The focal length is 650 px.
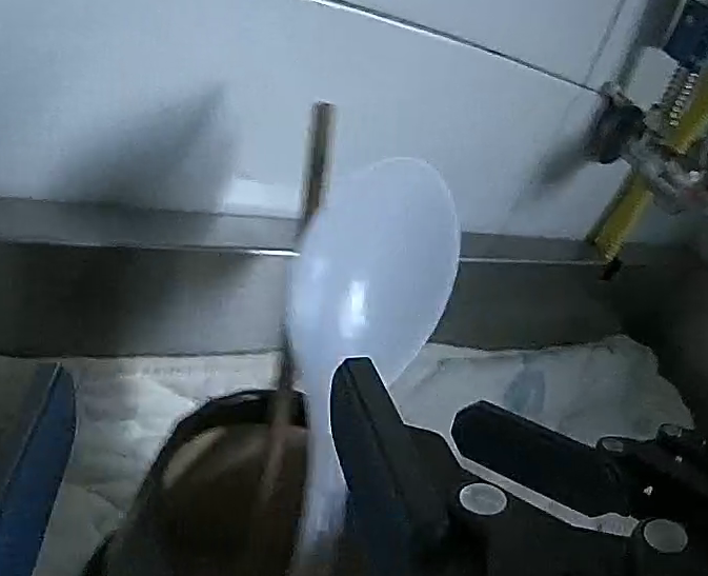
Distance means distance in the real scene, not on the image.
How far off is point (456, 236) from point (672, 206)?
20.3 centimetres

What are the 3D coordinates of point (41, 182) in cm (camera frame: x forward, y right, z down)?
(24.1, -12.6, -4.1)

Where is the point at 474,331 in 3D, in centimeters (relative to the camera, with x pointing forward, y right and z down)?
(42.4, 8.0, 2.9)

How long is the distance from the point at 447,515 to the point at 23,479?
0.061 meters

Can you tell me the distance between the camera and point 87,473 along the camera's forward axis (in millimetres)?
283

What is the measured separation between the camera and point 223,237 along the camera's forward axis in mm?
283

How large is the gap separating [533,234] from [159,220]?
0.272 metres

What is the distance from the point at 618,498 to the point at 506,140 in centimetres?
24.2

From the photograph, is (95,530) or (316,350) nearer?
(316,350)

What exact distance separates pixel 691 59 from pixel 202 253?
31.4 centimetres

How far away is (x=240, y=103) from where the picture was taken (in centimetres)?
26.4

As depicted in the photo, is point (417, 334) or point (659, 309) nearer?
point (417, 334)

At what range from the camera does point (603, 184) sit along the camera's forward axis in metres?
0.452

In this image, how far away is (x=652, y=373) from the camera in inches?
22.60

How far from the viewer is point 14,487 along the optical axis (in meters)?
0.082

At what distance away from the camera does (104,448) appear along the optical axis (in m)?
0.291

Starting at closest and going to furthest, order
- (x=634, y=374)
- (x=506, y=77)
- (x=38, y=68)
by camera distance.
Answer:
(x=38, y=68)
(x=506, y=77)
(x=634, y=374)

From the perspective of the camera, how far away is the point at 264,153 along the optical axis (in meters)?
0.286

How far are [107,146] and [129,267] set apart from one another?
0.051 m

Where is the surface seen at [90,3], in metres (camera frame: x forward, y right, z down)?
(0.202, -0.091, -0.100)

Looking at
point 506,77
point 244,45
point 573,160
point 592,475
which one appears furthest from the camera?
point 573,160

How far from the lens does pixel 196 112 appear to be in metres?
0.256

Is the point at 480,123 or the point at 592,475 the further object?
the point at 480,123
